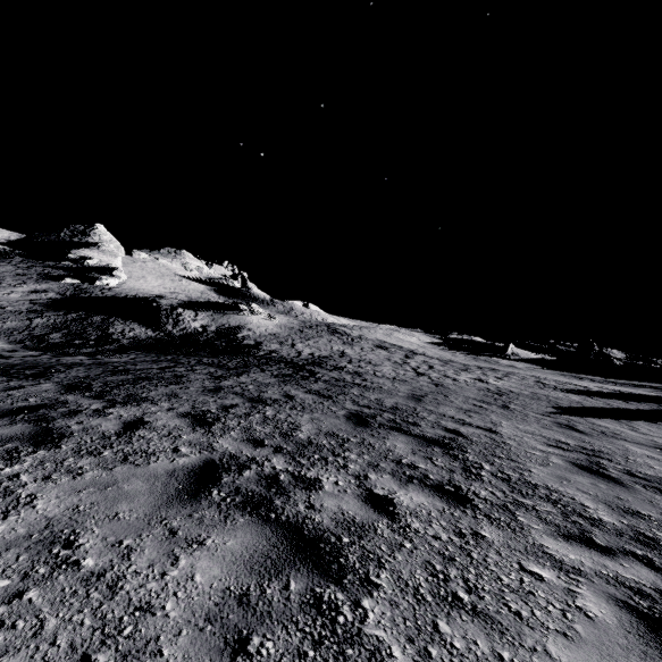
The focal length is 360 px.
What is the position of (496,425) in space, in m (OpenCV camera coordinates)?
(3.94, 2.26, 8.48)

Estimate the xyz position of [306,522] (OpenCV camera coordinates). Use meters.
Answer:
(-0.22, 1.72, 3.19)

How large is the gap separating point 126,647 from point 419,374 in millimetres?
17657

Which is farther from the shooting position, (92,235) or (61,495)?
(92,235)

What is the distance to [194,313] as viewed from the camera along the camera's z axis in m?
37.4

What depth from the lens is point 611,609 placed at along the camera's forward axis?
2.42 metres

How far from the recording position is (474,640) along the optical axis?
6.58ft

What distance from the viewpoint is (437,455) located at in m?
5.63

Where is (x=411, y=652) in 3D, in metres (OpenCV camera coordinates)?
(0.44, 1.74, 1.90)

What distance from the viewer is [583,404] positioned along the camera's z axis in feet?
47.2

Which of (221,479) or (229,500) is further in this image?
(221,479)

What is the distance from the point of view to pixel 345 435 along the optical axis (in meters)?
6.26

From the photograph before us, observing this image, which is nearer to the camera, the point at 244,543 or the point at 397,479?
the point at 244,543

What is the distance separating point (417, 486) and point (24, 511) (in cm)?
383

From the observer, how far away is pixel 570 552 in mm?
3169

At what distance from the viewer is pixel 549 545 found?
3.25m

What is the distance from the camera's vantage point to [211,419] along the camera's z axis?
6.46 meters

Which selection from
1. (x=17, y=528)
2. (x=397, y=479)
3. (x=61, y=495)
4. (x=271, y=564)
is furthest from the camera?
(x=397, y=479)

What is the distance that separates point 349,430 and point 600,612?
14.6 ft

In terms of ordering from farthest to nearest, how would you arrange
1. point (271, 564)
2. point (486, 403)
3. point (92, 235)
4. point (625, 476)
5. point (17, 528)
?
point (92, 235), point (486, 403), point (625, 476), point (17, 528), point (271, 564)

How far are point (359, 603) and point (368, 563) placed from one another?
434mm

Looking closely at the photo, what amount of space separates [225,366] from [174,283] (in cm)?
6049

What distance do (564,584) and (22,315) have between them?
3831cm
